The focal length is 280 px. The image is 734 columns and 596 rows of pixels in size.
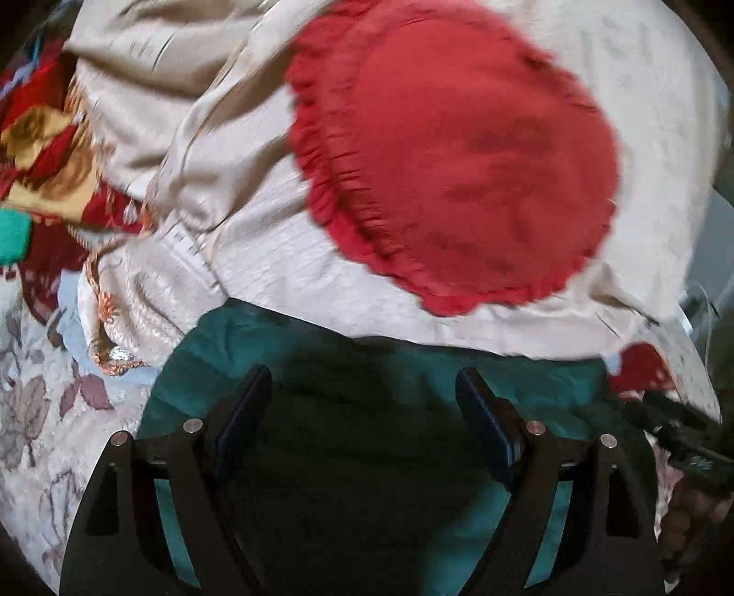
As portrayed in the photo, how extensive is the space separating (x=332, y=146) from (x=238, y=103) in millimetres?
132

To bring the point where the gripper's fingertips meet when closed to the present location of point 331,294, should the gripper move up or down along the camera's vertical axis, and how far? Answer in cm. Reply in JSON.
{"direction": "up", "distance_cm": 4.1}

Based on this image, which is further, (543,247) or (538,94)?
(543,247)

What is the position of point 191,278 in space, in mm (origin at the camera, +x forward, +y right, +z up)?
(218, -153, 19)

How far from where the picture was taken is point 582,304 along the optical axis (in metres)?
0.37

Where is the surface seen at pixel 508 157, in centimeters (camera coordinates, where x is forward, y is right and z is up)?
(20.6, 13.0, 12.9)

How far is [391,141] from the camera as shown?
7.99 inches

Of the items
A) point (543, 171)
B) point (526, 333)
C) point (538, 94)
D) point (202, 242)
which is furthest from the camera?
point (526, 333)

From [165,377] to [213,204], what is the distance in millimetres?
197

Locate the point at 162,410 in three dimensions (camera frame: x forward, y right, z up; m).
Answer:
(0.127, -0.119, -0.065)

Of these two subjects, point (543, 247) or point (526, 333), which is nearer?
point (543, 247)

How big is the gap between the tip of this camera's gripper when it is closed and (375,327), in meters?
0.15

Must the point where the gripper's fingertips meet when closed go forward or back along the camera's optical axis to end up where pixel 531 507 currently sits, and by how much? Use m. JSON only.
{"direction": "back", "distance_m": 0.087}

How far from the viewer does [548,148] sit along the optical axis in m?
0.20

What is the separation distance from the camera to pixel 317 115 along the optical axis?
21.8 cm

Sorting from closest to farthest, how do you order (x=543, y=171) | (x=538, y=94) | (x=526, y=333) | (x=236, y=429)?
(x=236, y=429)
(x=538, y=94)
(x=543, y=171)
(x=526, y=333)

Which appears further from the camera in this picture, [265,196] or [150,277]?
[265,196]

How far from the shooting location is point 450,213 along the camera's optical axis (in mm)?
235

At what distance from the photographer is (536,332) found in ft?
1.10

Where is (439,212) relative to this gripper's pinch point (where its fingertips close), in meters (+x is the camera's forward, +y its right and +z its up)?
(0.105, 0.067, 0.113)

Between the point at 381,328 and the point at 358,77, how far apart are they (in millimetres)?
233

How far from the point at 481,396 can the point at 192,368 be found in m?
0.16

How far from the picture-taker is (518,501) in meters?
0.05

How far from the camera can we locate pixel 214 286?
0.23 meters

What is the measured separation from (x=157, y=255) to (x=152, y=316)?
0.06m

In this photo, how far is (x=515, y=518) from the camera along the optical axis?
0.04 meters

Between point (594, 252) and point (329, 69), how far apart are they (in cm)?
42.9
